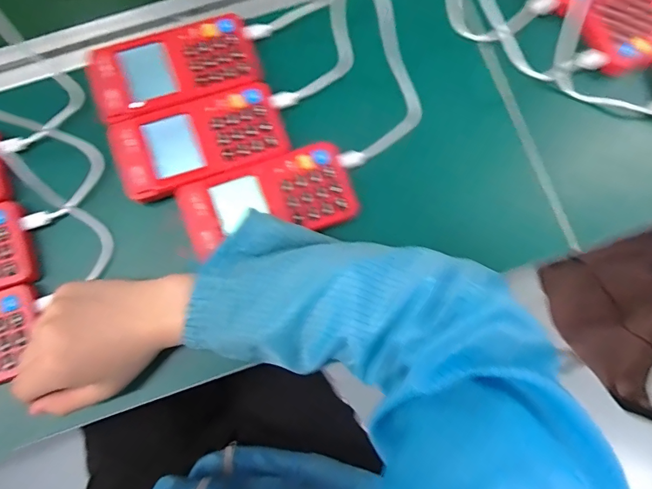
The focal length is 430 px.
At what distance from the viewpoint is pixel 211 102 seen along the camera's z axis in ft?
1.162

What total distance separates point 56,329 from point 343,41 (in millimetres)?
330

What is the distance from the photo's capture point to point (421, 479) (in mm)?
223

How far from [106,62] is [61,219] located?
137 mm

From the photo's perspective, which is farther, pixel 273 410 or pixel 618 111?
pixel 273 410

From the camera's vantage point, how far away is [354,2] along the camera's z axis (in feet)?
1.229

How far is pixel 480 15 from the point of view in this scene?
39.9 cm

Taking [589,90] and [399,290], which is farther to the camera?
[589,90]

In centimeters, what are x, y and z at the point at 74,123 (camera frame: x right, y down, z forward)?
(-21.7, -10.4, 35.0)

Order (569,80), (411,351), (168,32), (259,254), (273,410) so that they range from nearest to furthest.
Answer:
(411,351), (259,254), (168,32), (569,80), (273,410)

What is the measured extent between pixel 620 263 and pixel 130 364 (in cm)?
64.4

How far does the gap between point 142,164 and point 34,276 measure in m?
0.124

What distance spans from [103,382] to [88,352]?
0.029 m

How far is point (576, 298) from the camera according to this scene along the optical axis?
69.7 cm

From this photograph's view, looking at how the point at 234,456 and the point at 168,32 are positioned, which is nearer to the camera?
the point at 168,32

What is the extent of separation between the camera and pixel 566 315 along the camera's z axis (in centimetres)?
72.9

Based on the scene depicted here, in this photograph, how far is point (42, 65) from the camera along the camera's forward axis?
36.6 cm

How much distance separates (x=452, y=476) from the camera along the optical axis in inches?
8.38

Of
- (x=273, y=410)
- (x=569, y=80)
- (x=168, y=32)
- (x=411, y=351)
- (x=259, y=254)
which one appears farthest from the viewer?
(x=273, y=410)

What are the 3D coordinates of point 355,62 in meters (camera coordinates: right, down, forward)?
(0.025, -0.164, 0.391)

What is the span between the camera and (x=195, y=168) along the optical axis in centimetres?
34.2

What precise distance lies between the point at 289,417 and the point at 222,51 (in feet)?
1.371

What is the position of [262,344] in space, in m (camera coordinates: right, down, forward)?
(-0.046, 0.070, 0.295)
